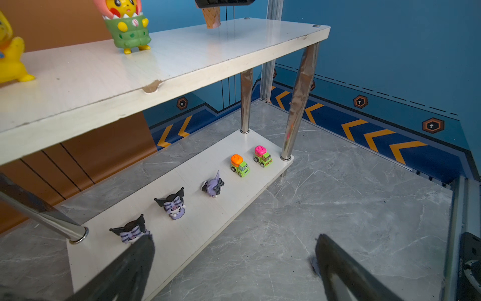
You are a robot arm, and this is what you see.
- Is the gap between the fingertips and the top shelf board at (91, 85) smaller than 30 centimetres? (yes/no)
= yes
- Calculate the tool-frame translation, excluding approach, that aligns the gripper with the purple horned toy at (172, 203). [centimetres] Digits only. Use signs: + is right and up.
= (-11.6, -13.9)
